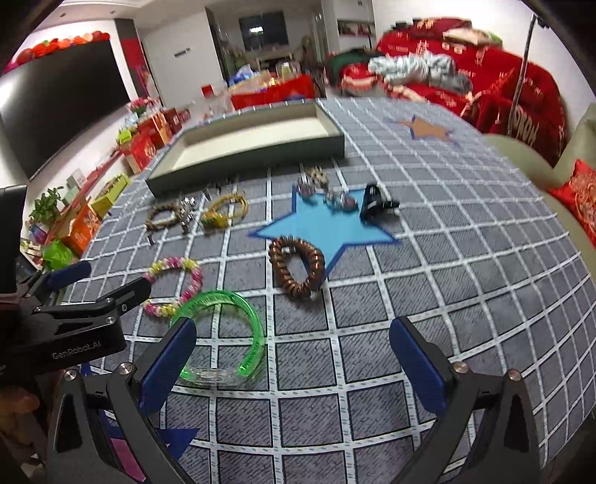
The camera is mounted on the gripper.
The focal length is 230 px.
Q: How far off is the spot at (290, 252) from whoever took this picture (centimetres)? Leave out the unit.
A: 19.7
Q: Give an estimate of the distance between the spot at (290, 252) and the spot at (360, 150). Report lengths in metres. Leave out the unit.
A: 0.206
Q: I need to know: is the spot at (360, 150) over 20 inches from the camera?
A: No.
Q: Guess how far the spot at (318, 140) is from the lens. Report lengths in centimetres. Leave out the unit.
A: 26.4
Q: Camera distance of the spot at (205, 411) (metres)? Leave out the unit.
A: 0.121
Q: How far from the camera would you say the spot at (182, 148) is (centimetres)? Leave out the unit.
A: 40.3
